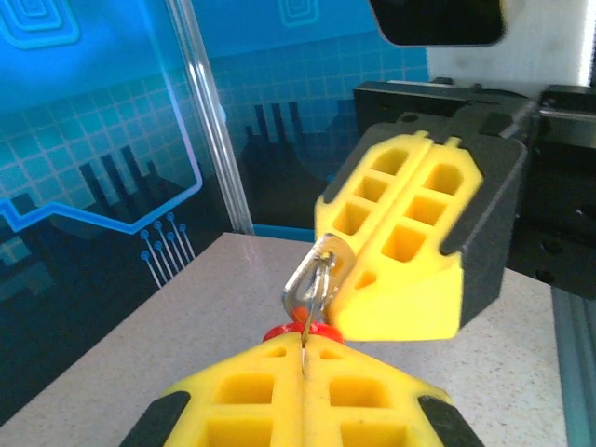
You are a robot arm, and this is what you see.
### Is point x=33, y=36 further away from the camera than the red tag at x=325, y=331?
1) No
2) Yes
2

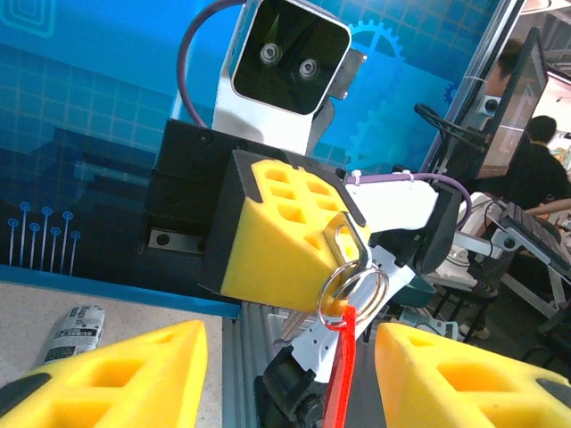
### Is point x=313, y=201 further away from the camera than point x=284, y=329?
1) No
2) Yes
1

